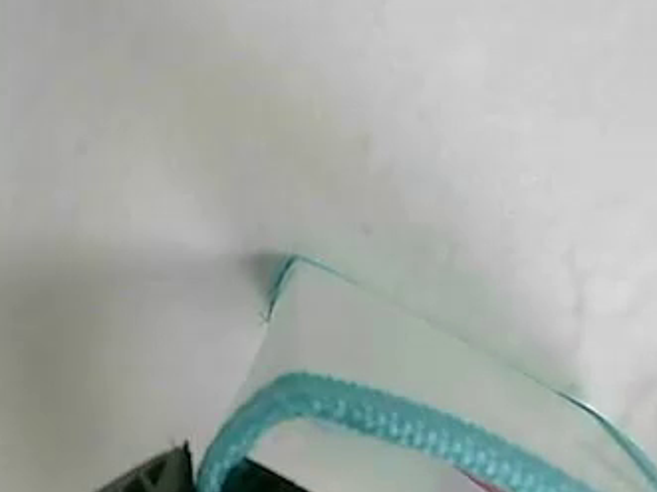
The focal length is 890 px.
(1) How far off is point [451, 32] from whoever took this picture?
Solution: 34 cm
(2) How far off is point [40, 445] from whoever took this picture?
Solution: 29 cm
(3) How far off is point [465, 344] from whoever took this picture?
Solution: 31 cm
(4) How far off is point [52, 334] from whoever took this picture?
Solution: 29 cm
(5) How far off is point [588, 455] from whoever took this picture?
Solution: 29 cm
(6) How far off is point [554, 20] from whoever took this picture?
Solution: 35 cm
